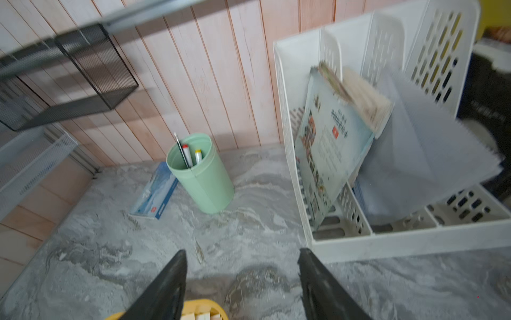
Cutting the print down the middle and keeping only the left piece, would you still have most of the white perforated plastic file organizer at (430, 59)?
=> no
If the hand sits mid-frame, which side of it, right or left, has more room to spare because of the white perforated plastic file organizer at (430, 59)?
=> left
